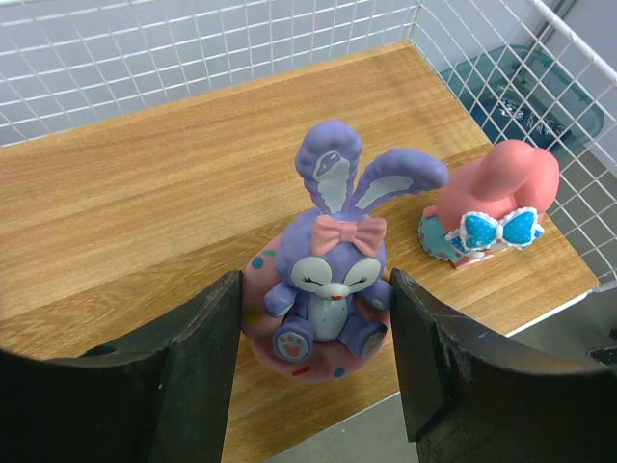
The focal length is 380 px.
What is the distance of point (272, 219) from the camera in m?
0.19

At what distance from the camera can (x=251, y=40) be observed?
0.21m

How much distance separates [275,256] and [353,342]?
1.66 inches

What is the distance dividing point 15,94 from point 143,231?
0.305 feet

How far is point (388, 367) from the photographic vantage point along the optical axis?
162 millimetres

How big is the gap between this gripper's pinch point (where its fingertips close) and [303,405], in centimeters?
5.2

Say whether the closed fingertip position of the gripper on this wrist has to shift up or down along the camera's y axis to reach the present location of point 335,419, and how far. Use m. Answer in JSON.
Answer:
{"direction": "down", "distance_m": 0.057}

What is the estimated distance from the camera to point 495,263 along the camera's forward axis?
0.612 feet

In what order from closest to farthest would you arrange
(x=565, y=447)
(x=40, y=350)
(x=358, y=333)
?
(x=565, y=447) < (x=358, y=333) < (x=40, y=350)

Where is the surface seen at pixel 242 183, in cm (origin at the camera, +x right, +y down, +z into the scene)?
(-3.7, -2.5, 19.6)

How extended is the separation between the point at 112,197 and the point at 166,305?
65mm

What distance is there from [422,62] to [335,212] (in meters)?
0.19

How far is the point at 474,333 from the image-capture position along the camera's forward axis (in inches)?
3.38

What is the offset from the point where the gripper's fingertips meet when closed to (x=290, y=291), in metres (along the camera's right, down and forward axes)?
(-0.009, 0.001, -0.022)

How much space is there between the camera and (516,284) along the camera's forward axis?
18.3cm

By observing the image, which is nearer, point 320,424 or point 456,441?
point 456,441

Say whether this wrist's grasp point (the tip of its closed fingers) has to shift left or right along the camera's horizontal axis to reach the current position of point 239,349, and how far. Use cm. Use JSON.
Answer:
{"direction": "left", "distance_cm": 3.2}

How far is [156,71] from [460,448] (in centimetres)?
21.6

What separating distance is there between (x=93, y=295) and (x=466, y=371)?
159mm

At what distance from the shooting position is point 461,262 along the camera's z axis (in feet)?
0.58

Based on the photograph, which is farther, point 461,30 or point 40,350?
point 461,30

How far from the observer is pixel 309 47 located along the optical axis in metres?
0.23

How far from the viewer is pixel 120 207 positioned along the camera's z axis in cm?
18.5

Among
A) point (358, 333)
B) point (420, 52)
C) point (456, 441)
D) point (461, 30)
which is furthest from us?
point (461, 30)

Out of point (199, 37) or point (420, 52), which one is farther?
point (420, 52)

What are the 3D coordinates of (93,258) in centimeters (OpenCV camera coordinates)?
(-10.2, 1.2, 17.3)

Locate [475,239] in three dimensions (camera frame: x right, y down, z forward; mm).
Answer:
(61, 3, 141)
